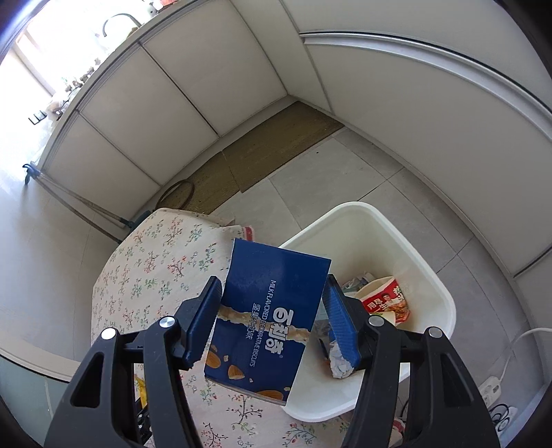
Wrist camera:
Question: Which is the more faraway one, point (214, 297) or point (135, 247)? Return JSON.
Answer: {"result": "point (135, 247)"}

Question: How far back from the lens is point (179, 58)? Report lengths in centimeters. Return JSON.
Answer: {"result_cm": 60.2}

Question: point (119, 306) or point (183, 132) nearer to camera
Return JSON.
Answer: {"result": "point (119, 306)"}

